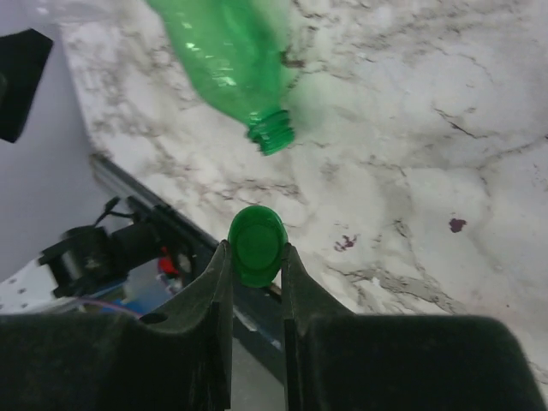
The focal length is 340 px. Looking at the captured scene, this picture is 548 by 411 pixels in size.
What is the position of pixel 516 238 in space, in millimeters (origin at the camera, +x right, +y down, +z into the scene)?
(117, 15, 161)

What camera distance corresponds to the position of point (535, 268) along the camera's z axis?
16.0cm

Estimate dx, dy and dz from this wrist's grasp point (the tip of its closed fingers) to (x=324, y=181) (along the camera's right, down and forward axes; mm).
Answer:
(40, -39, 90)

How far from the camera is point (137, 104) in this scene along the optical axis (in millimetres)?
429

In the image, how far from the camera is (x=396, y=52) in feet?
0.562

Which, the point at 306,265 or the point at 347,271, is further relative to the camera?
the point at 306,265

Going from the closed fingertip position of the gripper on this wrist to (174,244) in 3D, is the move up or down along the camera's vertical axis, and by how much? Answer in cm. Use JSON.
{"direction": "down", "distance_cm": 3.3}

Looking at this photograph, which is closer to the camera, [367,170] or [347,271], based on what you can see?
[367,170]

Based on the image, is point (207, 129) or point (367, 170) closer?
point (367, 170)

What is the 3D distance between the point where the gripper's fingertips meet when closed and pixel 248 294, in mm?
252

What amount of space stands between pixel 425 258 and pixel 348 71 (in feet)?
0.395

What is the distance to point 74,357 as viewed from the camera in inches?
1.23

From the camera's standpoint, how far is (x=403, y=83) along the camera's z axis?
0.175 m

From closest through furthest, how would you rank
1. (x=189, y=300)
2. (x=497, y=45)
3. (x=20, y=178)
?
1. (x=189, y=300)
2. (x=497, y=45)
3. (x=20, y=178)

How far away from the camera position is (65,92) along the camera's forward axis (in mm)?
612

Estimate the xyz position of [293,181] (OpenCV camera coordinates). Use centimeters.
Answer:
(1.3, -2.1, 26.4)

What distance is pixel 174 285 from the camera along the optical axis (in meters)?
0.563

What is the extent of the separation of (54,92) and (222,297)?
68.3 centimetres

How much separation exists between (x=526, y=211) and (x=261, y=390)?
0.415 metres

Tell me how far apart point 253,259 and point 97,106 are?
52.8 cm

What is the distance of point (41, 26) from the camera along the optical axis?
0.551 metres

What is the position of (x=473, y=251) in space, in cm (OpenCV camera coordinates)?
(10.6, 2.3, 17.9)

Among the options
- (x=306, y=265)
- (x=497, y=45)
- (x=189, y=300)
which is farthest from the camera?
(x=306, y=265)

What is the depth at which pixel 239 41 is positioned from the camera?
0.206 m

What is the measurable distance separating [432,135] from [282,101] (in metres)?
0.110

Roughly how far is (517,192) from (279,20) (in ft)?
0.564

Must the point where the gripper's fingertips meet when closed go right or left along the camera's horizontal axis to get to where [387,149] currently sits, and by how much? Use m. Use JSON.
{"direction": "right", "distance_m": 0.070}
